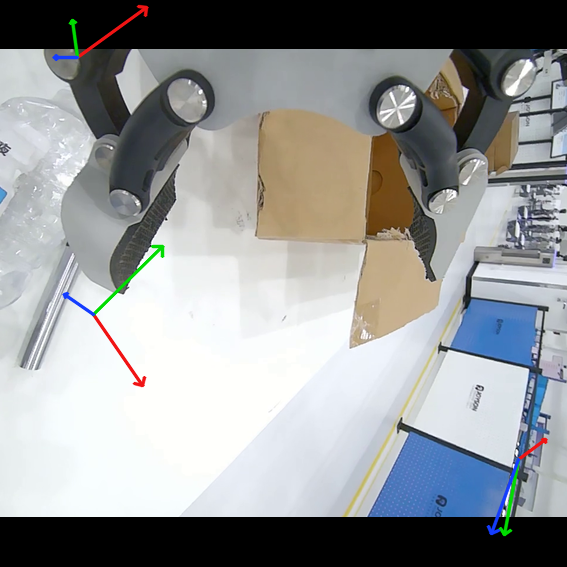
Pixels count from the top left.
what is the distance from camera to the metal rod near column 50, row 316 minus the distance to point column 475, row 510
-184.5 cm
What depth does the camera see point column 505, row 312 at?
392.2 cm
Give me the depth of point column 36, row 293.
21.8 cm
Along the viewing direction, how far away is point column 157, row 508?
31.5 cm
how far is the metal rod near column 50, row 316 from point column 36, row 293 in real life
2.3 cm
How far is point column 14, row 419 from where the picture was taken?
21.2 cm
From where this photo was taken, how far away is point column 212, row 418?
36.7 cm
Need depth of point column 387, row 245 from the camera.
30.5 cm
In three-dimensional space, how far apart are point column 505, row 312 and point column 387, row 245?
477.4 cm
